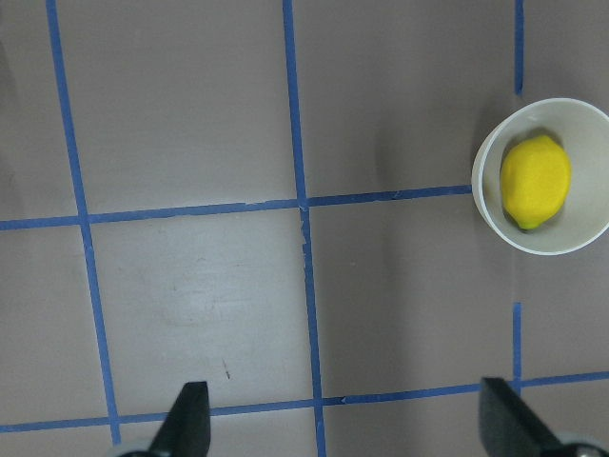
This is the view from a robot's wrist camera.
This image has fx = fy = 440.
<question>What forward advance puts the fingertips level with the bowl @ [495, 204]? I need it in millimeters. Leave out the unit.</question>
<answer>340</answer>
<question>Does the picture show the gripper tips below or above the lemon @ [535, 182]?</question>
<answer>Below</answer>
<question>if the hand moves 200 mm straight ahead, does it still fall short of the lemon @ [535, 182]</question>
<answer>Yes</answer>
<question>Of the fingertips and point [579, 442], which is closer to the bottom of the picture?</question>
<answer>Point [579, 442]</answer>
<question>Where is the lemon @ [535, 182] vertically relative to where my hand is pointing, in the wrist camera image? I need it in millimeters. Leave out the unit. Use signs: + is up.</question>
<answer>75</answer>
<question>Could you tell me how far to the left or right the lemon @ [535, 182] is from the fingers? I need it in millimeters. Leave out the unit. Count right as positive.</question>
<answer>215</answer>
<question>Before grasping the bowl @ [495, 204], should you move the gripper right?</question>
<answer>Yes</answer>
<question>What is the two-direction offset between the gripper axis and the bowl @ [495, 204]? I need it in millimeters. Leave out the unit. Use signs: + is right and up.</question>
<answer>199, 51</answer>
